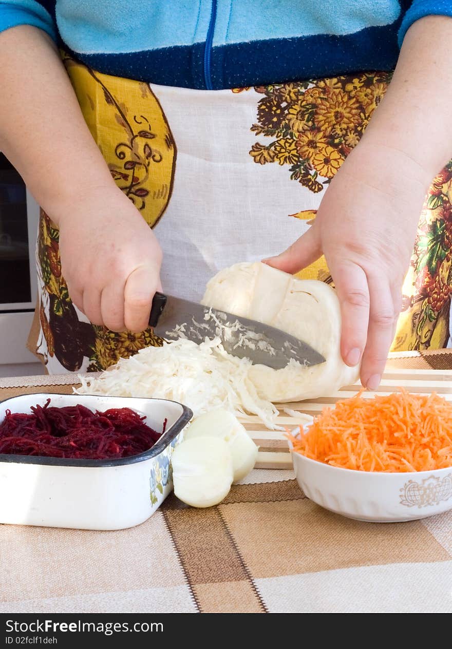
- the kitchen knife camera depth: 0.950 metres
